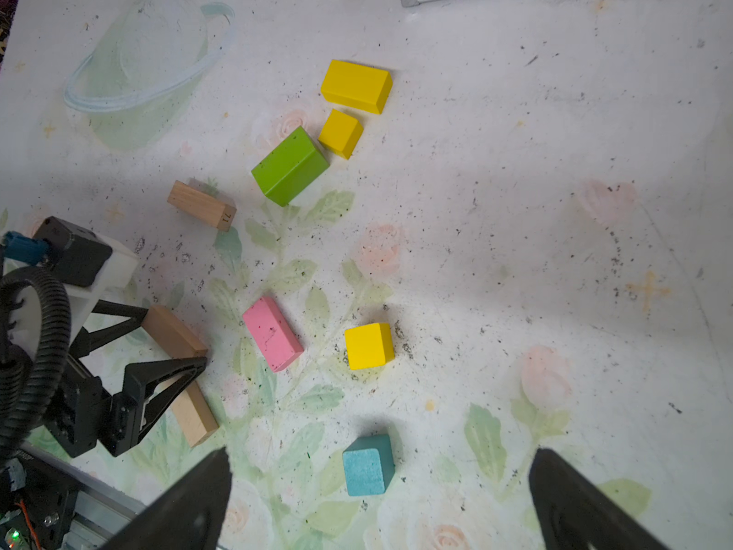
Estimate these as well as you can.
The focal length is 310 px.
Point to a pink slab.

<271, 333>

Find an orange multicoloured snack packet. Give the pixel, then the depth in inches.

Not in this picture

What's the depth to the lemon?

Not visible

